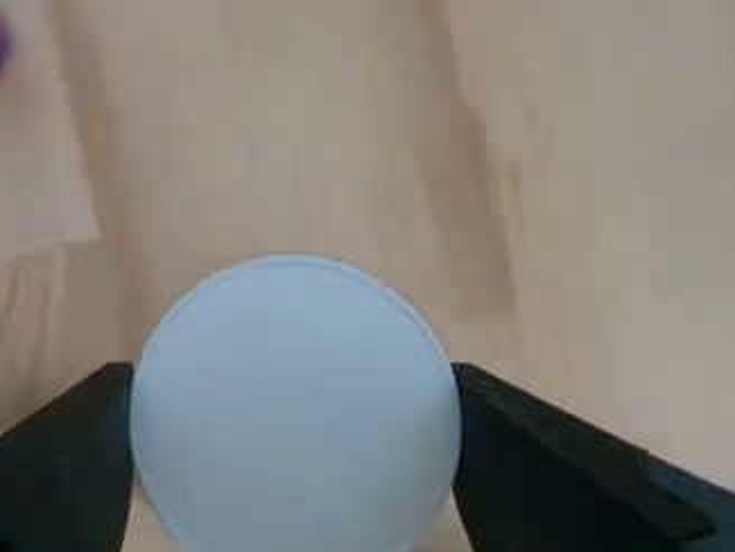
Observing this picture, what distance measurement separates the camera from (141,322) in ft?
0.842

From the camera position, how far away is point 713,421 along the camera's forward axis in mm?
284

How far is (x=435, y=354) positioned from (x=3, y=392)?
0.674ft

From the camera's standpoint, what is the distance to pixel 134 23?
0.837 feet

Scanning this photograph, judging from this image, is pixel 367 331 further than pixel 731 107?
No

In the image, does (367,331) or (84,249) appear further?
(84,249)

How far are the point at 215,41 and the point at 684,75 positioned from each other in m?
0.166

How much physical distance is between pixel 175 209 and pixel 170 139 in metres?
0.026

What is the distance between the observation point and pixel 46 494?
0.206ft

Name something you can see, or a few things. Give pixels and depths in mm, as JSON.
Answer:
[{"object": "white-capped orange bottle", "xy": [297, 417], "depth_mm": 99}]

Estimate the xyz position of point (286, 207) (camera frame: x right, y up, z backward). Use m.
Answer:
(-0.030, 0.025, -0.263)

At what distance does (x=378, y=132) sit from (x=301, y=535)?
0.627 ft

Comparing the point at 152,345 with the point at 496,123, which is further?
the point at 496,123

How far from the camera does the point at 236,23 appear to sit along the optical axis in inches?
10.24

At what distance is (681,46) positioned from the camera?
281 mm

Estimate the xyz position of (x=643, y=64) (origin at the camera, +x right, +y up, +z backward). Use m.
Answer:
(0.095, 0.075, -0.279)

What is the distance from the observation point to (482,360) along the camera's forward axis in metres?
0.273

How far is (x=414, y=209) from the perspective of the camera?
0.884 ft
